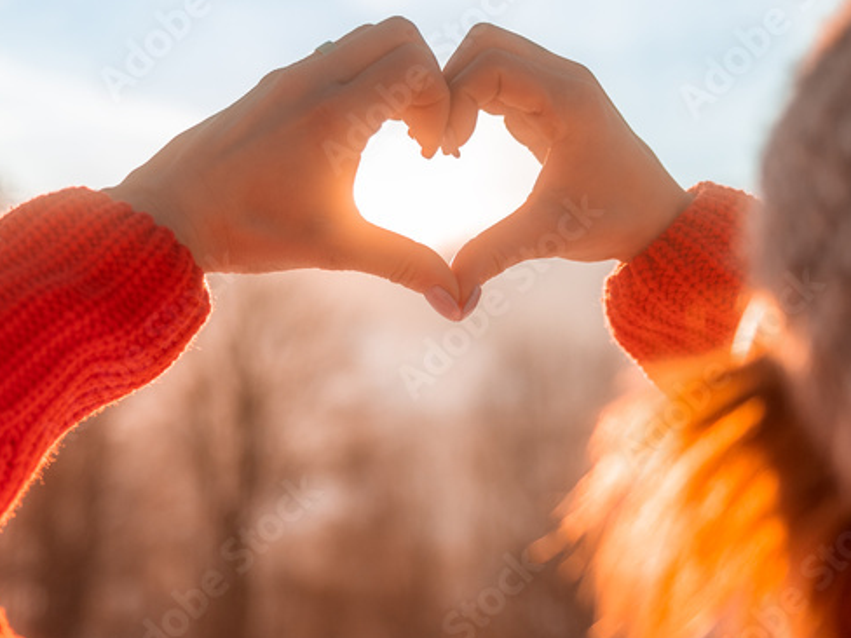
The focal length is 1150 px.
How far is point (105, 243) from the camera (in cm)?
40.8
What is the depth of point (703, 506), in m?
0.316
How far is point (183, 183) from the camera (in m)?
0.438
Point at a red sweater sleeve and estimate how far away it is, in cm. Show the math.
Pixel: (684, 283)
Edges: (637, 361), (738, 190)
Size in pixels = √((738 − 637)² + (361 − 190)²) = 199 px
Actual size ≈ 8.7 cm
Depth = focal length × actual size / size in pixels = 1150 × 8.7 / 199 = 50.3 cm
